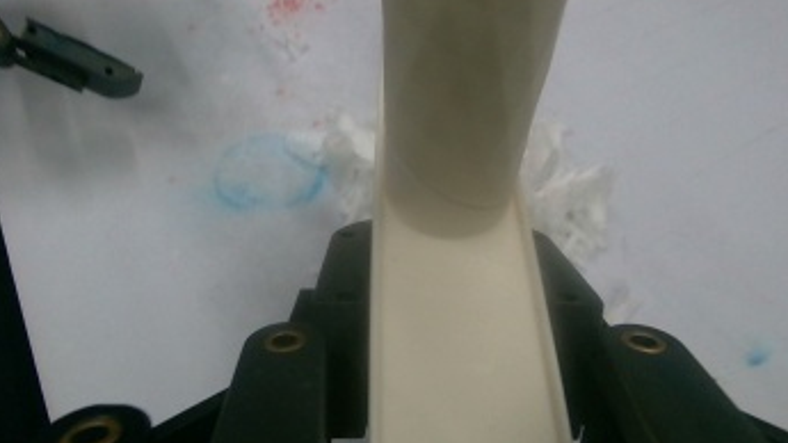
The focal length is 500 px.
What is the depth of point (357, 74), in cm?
26.2
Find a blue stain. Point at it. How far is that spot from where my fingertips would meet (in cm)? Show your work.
Where the fingertips would meet: pixel (435, 277), depth ≈ 11.2 cm
Blue stain: pixel (268, 176), depth ≈ 22.1 cm
Forward = object depth - fingertip depth = 22.1 - 11.2 = 10.9 cm
Right of the fingertips ≈ -6.6 cm
Down from the fingertips ≈ -3.8 cm
Straight-line distance = √(forward² + right² + down²) = √(10.9² + (-6.6)² + (-3.8)²) = 13.3 cm
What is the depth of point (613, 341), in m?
0.072
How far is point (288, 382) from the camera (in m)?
0.064
